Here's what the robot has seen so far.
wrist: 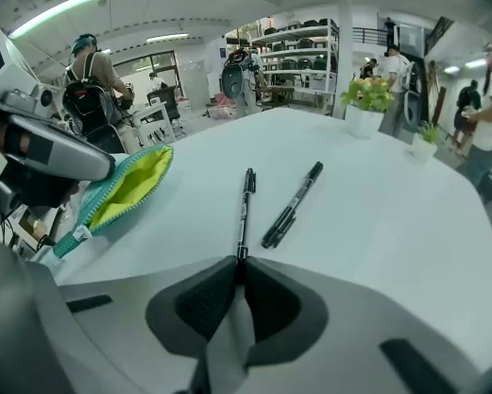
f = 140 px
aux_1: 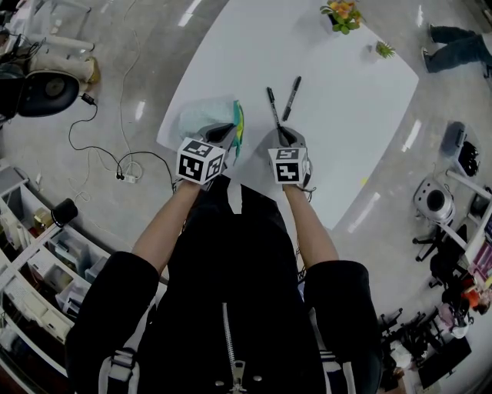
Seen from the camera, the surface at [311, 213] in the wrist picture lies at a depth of 14.4 cm.
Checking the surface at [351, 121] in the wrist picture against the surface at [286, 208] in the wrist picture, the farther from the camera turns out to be the surface at [351, 121] in the wrist picture.
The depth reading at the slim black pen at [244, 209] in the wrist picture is 15.2 cm.
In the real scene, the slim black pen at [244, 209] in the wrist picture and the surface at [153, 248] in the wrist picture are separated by 10.2 cm, point to point.
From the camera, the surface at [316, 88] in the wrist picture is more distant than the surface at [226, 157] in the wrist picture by 194.7 cm.
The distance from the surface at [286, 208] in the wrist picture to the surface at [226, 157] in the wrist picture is 14.7 cm.
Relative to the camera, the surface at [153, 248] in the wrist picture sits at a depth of 12.6 cm.
